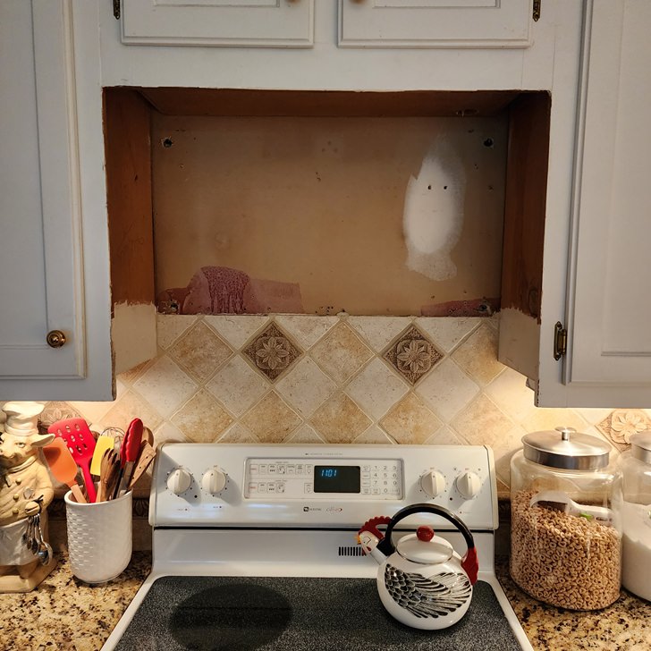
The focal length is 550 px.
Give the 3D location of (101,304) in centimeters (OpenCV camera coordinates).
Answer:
(-40, -4, 98)

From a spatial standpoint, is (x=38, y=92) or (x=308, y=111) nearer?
(x=38, y=92)

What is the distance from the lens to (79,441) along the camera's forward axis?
1181mm

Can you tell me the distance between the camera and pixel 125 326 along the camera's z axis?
1.08m

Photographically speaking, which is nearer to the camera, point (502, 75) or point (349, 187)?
point (502, 75)

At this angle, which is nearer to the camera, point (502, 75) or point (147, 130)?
point (502, 75)

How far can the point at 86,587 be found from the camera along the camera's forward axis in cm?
114

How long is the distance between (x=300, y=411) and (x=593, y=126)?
82 centimetres

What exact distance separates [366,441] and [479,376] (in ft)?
1.00

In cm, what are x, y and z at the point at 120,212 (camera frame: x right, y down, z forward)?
(-39, -22, 106)

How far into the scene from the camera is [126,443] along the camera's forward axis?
1.18 metres

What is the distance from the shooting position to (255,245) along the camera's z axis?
126 centimetres

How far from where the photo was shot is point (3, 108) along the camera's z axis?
3.05 feet

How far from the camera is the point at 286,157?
1.24 m

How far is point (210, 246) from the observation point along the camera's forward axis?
1.27m

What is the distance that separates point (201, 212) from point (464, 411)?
760 mm

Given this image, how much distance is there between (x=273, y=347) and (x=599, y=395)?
683 mm

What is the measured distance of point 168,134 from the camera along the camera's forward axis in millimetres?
1241

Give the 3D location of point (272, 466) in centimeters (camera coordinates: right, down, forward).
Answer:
(-12, 31, 124)

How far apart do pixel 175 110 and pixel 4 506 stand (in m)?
0.89

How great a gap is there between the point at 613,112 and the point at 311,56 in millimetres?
509
